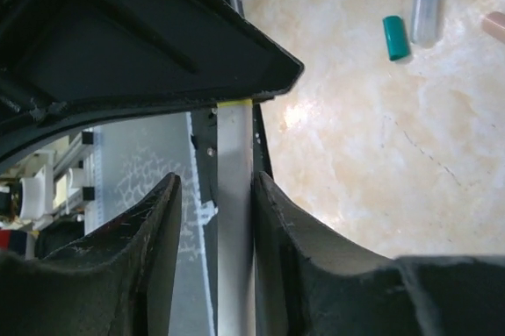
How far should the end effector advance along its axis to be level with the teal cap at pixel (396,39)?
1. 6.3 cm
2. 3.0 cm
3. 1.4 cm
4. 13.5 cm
4
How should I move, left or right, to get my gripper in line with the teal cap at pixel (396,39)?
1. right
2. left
1
